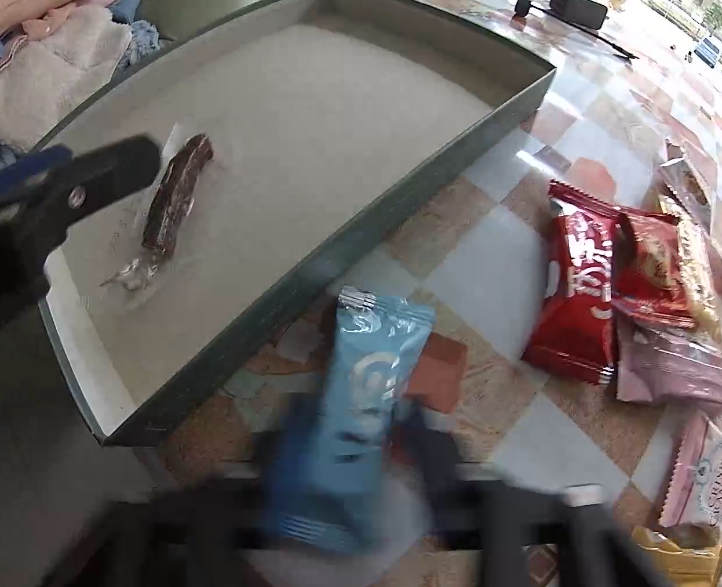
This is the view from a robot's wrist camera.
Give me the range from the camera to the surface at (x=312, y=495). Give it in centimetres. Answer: 9.7 cm
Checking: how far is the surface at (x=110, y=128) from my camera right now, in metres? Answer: 0.193 m
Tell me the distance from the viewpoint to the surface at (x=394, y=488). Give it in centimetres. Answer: 11.2 cm
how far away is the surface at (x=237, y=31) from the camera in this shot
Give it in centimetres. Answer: 20.6 cm
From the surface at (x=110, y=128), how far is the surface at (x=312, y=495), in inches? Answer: 10.5 in
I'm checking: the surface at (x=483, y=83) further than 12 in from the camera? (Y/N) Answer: N
